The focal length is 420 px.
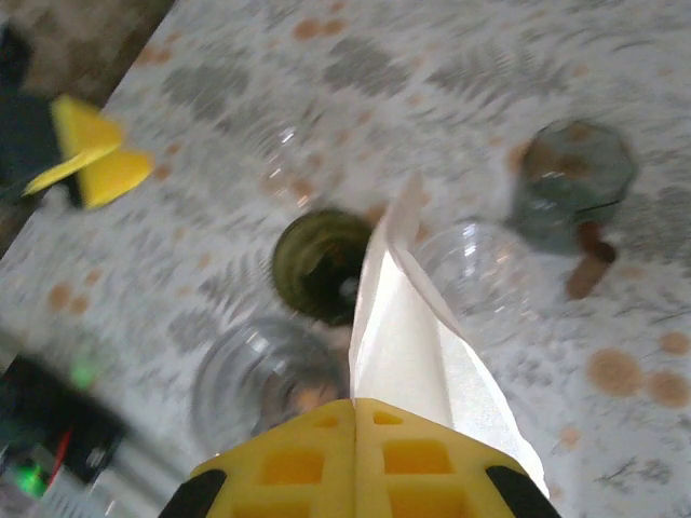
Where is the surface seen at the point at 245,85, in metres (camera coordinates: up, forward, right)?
(0.243, 0.590, -0.145)

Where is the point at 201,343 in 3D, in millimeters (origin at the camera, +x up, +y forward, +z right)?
(-96, 473, -166)

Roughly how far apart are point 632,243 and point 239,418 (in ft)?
1.224

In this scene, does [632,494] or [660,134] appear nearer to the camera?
[632,494]

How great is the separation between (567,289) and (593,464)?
14.5 centimetres

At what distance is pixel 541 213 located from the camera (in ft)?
1.128

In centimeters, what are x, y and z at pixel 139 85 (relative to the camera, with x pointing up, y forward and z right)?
(27.1, 65.3, -32.7)

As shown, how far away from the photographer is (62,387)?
483 mm

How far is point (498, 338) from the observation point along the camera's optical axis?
390mm

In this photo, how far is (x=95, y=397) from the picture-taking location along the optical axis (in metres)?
0.487

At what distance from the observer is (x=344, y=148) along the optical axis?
50.8 centimetres

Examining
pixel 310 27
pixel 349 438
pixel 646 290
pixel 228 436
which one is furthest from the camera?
pixel 310 27

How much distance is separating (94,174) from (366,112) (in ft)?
1.013

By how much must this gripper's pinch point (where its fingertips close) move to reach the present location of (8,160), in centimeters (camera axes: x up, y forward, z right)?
(9.1, 14.2, -19.4)

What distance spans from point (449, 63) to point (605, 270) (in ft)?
1.060

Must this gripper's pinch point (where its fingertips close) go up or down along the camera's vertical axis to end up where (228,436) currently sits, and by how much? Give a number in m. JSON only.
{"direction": "down", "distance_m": 0.084}

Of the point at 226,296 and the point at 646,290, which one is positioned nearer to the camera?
the point at 646,290

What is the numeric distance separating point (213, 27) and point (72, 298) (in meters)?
0.452

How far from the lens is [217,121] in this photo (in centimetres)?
58.1

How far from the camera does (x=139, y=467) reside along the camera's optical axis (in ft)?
1.455

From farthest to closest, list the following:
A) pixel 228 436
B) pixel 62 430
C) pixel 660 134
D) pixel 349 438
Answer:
1. pixel 62 430
2. pixel 660 134
3. pixel 228 436
4. pixel 349 438

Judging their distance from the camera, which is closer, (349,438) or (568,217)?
(349,438)

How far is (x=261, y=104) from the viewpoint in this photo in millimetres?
570

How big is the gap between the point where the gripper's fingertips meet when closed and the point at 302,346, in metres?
0.192

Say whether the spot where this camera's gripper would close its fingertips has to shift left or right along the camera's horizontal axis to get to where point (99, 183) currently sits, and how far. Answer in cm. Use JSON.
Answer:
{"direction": "left", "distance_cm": 20.8}

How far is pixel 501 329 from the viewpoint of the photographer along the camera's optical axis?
0.392 meters

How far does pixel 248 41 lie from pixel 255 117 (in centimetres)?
14.3
